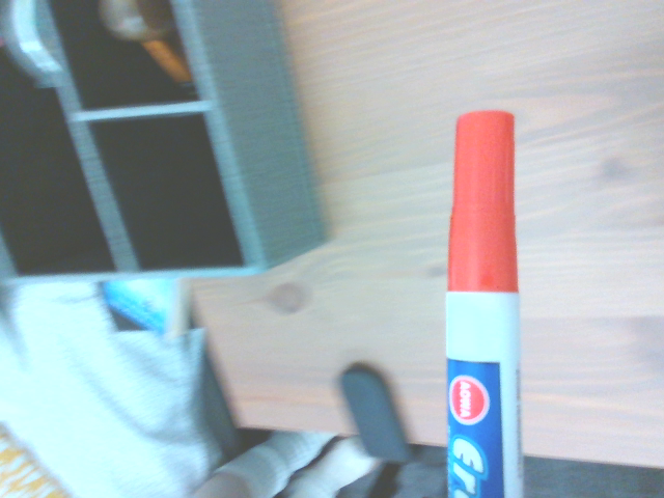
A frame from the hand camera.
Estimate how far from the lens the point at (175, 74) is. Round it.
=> 14 in
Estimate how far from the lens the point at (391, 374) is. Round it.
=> 15 in
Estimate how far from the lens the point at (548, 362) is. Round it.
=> 13 in
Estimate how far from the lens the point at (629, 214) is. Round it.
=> 11 in
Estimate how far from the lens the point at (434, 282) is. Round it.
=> 14 in
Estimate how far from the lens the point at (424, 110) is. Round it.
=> 12 in
